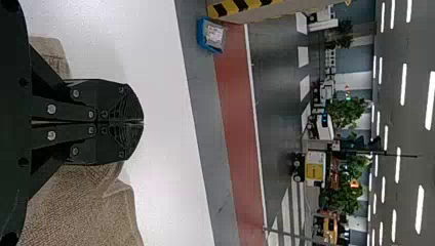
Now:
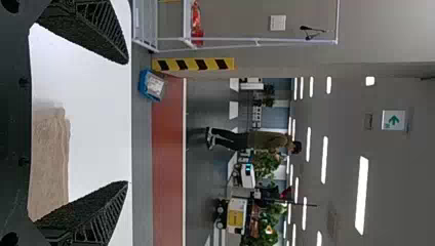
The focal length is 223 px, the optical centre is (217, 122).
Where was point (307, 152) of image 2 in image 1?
[402, 94]
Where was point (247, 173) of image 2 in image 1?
[324, 125]
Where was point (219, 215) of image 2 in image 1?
[295, 169]
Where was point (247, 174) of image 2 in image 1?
[324, 126]
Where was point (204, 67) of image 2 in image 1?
[267, 1]
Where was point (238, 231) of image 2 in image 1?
[318, 184]
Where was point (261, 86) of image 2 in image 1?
[334, 23]
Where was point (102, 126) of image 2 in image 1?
[133, 44]
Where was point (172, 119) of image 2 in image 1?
[237, 72]
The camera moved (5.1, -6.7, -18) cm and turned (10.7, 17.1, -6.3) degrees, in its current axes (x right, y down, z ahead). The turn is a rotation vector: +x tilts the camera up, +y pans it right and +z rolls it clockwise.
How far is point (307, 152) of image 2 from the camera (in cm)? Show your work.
Same point in image 1: (402, 94)
Lens distortion: small
Without the rotation = (402, 94) rotated by (-10.7, -17.1, 6.3) degrees = (309, 151)
Parallax in x = 309 − 307 = 2 px, too small to triangulate
Depth ≈ 842.7 cm
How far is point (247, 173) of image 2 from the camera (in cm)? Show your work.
Same point in image 1: (324, 125)
Lens distortion: small
Without the rotation = (324, 125) rotated by (-10.7, -17.1, 6.3) degrees = (249, 173)
Parallax in x = 249 − 247 = 2 px, too small to triangulate
Depth ≈ 738.1 cm
